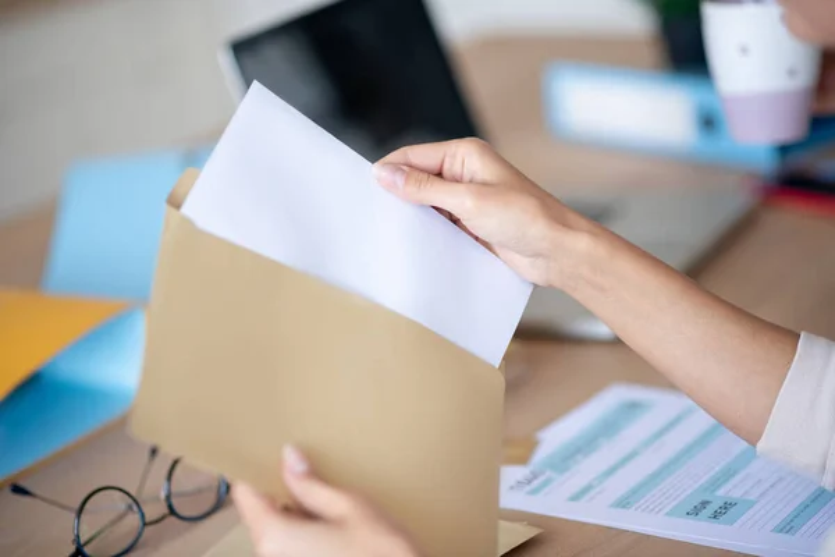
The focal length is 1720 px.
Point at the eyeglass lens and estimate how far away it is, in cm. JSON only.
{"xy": [194, 492], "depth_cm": 133.9}
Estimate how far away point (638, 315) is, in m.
1.203
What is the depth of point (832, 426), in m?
1.174
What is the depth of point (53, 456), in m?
1.399
